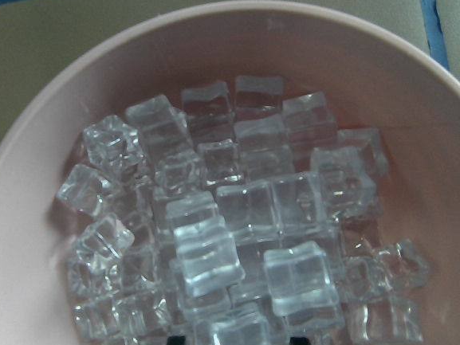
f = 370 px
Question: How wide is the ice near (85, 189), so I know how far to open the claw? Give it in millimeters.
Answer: ~19mm

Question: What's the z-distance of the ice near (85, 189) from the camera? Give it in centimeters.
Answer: ~16.6cm

